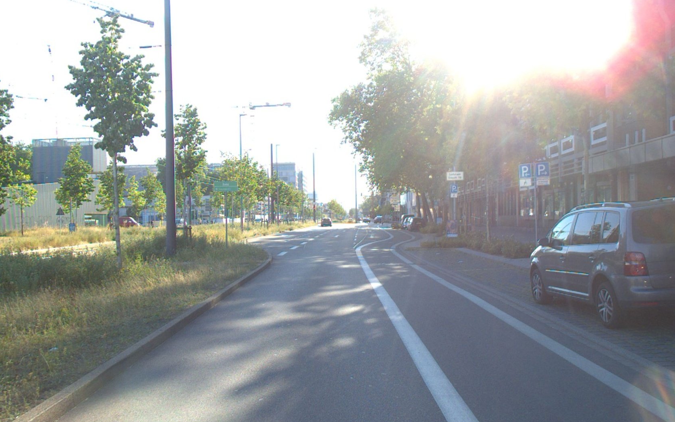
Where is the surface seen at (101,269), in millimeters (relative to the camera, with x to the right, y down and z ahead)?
(-5088, 1197, 14018)

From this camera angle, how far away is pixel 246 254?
25408 millimetres

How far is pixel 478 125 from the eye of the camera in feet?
98.2

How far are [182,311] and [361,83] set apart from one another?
40598 millimetres

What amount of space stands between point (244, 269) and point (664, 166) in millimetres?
17040

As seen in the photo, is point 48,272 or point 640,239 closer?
point 640,239

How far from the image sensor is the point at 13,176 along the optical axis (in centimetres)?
6425

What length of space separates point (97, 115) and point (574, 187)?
31809 mm

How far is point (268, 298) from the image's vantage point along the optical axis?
1256 centimetres

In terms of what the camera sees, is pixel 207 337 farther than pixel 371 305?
No

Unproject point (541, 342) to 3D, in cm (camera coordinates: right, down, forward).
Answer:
(258, 159, 824)

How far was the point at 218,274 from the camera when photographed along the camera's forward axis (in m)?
16.2

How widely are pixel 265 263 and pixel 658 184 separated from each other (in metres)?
20.1

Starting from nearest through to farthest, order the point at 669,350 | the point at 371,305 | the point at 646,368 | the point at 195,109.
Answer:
the point at 646,368
the point at 669,350
the point at 371,305
the point at 195,109

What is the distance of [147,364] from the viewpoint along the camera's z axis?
22.4ft

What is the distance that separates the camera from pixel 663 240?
8.45 metres

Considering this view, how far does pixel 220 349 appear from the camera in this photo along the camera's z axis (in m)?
7.67

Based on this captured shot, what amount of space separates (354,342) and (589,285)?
13.1ft

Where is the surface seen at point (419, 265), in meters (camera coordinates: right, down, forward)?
(2.82, 1.78, 22.39)

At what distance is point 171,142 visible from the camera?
77.5ft

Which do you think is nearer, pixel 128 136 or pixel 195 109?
pixel 128 136

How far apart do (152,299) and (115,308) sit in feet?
3.70

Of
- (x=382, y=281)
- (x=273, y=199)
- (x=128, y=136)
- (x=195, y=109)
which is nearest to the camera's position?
(x=128, y=136)
